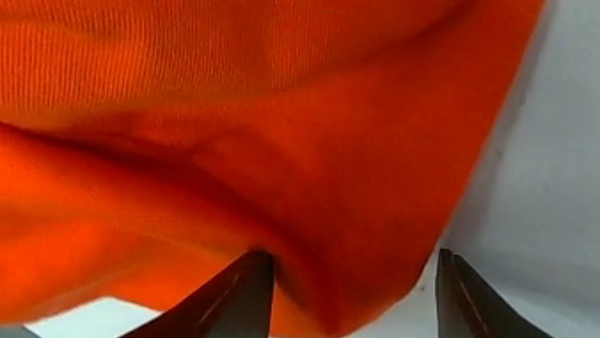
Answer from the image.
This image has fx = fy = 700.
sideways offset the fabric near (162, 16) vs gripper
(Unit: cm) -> left 2.4
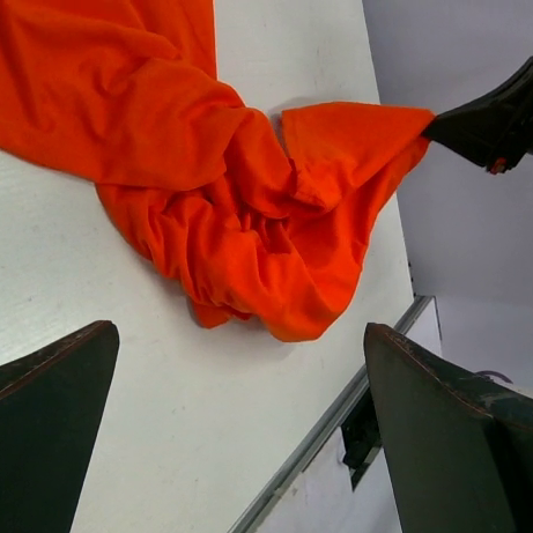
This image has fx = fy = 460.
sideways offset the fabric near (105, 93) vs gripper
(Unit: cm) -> left 9.7
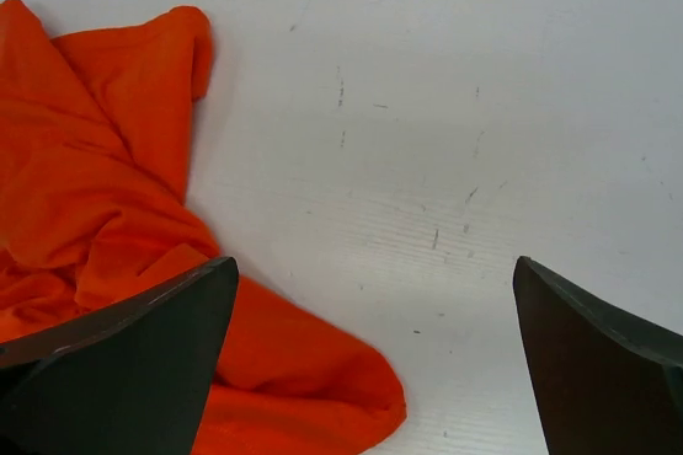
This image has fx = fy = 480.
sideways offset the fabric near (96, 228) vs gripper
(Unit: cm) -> left 19.9
